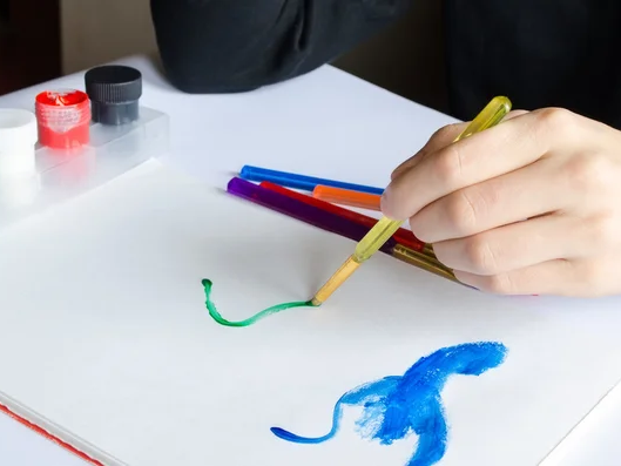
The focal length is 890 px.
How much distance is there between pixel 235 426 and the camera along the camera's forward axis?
0.47 metres

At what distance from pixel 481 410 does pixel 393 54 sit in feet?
3.19

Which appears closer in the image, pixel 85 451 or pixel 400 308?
pixel 85 451

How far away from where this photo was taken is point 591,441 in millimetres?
493

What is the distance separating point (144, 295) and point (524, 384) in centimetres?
24

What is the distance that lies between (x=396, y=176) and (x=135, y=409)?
21 cm

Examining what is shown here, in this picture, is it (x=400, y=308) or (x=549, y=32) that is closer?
(x=400, y=308)

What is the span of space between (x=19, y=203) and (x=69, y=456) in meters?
0.24

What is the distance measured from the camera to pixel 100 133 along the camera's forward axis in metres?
0.72

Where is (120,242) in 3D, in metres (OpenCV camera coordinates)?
(-0.13, 0.01, 0.61)

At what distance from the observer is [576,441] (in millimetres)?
491

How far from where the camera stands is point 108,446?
1.47ft

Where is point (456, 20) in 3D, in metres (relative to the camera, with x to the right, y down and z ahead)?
(0.17, -0.24, 1.02)

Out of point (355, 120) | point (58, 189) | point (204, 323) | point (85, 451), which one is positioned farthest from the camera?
point (355, 120)

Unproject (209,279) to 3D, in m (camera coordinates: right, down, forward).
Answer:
(-0.07, 0.03, 0.59)

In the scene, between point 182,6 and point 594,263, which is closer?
point 594,263

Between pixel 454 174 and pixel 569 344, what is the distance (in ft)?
0.46

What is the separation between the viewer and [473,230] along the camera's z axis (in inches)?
20.8

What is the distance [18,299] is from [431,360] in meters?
0.25

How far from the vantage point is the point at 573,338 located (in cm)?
57

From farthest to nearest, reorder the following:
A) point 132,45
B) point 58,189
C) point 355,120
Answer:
point 132,45
point 355,120
point 58,189

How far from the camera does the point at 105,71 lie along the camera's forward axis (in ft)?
2.44

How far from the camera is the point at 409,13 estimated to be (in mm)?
1358
